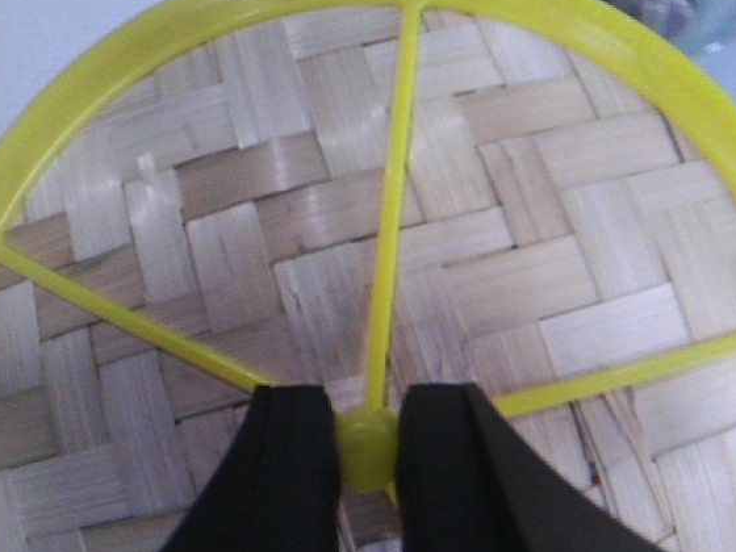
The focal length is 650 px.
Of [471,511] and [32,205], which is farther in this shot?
[32,205]

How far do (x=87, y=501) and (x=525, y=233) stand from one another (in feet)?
0.35

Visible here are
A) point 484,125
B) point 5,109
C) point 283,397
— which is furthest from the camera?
point 5,109

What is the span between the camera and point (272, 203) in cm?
14.2

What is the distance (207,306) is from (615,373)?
0.09 m

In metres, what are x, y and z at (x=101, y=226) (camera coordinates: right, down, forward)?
(-0.060, -0.011, 0.145)

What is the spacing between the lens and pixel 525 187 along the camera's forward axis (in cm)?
14.7

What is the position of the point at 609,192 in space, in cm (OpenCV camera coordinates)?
(5.5, -1.9, 14.9)

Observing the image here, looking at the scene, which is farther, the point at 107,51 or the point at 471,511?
the point at 107,51

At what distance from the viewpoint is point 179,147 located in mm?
148

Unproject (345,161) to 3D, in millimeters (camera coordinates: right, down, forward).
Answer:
(-5, -26, 145)

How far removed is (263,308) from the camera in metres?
0.14

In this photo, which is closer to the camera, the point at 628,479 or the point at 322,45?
the point at 628,479

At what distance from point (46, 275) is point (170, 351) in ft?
0.11

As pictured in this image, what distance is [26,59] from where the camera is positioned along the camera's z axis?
347 millimetres

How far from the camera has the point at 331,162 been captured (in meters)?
0.14

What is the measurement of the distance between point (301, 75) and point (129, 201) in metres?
0.05

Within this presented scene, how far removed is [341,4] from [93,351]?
100 millimetres

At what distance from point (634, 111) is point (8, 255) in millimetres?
150

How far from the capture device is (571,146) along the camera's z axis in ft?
0.50

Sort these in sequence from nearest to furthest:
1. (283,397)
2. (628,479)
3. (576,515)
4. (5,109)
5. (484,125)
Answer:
(576,515)
(283,397)
(628,479)
(484,125)
(5,109)

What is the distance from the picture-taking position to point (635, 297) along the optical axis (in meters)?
0.14

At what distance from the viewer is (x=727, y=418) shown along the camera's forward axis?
0.449 ft
